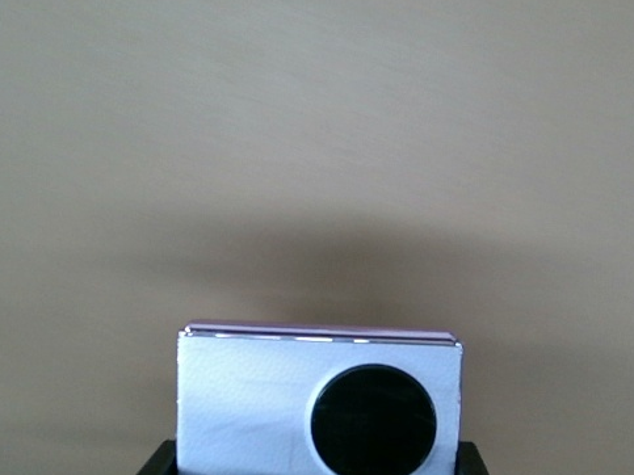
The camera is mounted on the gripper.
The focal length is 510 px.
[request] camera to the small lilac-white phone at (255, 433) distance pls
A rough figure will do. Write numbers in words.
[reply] One hundred twenty-nine millimetres
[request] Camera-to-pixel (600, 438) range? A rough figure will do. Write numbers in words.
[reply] Two hundred twenty-nine millimetres
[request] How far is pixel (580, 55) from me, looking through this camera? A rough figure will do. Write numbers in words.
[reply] Two hundred five millimetres
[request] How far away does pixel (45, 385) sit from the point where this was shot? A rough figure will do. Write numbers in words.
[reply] Two hundred thirty-nine millimetres
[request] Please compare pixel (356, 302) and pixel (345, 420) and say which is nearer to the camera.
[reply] Pixel (345, 420)
